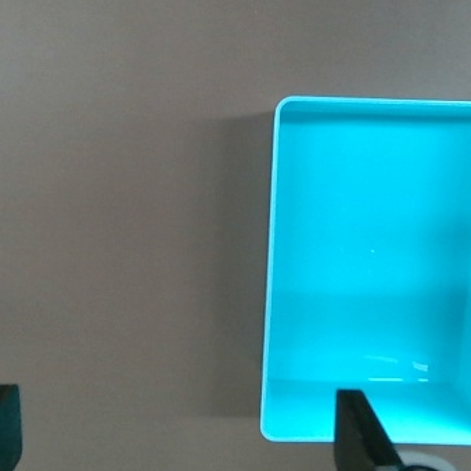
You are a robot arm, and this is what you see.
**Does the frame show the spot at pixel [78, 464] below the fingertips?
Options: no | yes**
yes

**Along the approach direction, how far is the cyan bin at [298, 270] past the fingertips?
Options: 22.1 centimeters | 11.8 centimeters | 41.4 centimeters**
41.4 centimeters

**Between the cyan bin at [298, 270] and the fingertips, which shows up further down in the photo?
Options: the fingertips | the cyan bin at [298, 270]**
the fingertips

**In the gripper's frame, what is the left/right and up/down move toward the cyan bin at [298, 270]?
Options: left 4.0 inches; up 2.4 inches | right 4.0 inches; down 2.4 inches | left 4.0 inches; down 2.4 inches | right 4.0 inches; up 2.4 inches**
right 4.0 inches; down 2.4 inches

